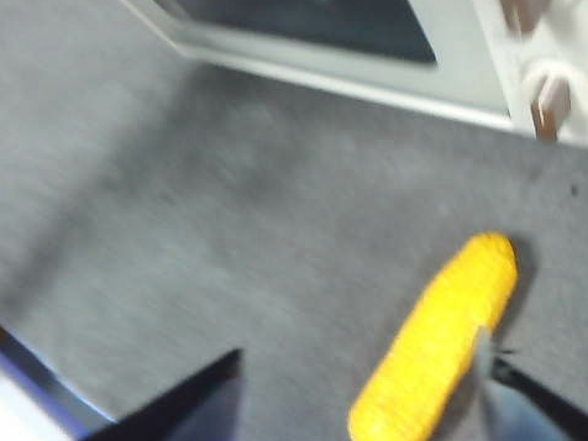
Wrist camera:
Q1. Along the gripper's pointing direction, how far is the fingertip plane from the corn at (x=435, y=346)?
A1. 13.2 cm

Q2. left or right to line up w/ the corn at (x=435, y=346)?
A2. right

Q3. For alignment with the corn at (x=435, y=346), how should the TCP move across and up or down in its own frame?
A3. 3.7 cm to the right / 7.3 cm down

